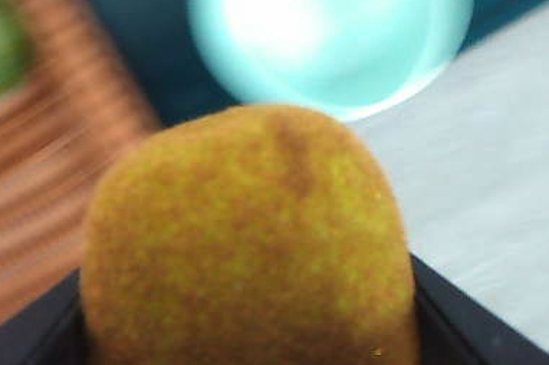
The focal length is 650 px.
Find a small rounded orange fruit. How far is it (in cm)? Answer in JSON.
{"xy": [247, 275], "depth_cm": 9.2}
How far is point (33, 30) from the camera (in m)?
0.330
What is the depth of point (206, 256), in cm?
9.2
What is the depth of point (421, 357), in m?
0.104
